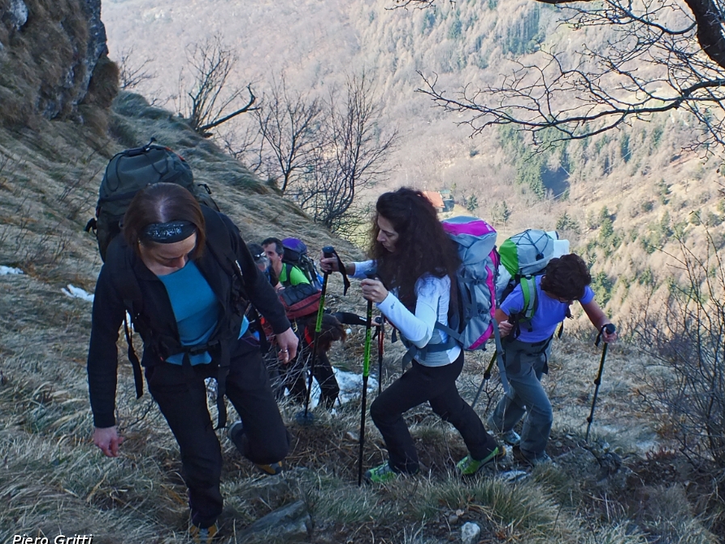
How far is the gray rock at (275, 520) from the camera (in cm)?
305.1
